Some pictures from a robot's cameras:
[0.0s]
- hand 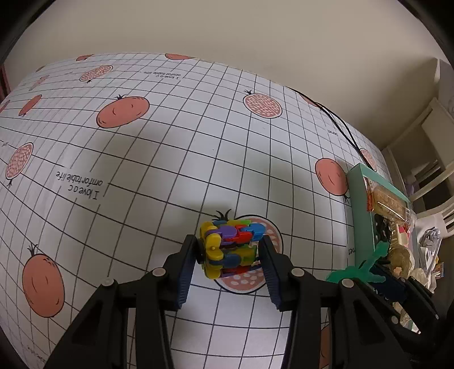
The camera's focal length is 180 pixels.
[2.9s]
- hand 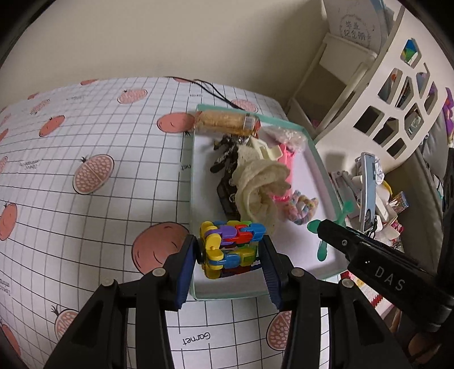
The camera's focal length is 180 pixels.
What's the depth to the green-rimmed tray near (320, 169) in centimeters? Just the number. 28.7
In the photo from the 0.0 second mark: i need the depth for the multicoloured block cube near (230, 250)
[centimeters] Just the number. 10.6
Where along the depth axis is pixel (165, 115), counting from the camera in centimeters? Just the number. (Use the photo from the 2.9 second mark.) 28.7
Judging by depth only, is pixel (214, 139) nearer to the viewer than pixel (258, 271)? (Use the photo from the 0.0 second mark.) No.
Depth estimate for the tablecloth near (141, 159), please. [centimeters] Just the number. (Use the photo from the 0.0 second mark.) 15.2
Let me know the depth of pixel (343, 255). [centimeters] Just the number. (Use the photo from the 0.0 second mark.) 16.1
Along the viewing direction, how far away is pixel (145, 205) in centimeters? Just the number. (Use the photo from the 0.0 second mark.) 13.5
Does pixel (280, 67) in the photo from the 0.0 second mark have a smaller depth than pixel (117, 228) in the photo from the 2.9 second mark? No.
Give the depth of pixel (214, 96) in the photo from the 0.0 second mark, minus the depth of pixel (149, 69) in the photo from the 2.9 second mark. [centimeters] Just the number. -16.7
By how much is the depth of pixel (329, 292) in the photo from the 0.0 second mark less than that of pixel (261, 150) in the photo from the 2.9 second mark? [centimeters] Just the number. 19.5
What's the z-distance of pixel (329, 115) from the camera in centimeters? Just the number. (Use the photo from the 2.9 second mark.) 33.3
